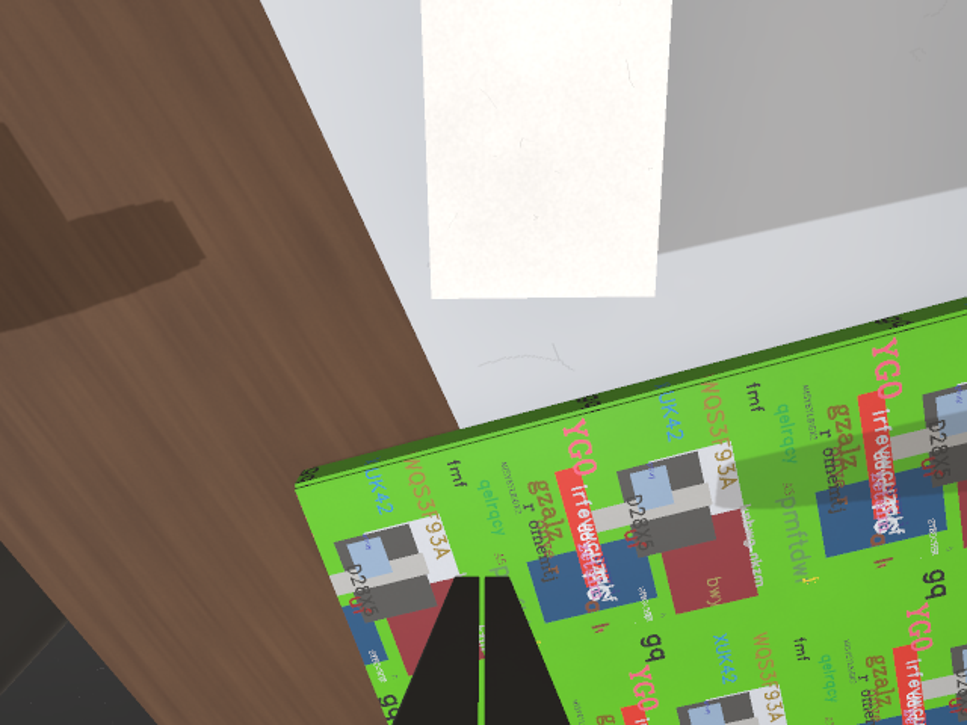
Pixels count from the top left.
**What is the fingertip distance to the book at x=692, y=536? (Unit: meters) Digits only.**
0.062

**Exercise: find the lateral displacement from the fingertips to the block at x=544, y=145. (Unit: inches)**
0.4 to the right

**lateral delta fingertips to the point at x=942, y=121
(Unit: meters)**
0.105 to the right

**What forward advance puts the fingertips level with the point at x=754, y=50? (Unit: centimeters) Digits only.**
3.8

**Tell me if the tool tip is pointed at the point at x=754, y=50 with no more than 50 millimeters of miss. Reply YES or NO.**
NO

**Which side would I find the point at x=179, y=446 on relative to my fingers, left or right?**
left

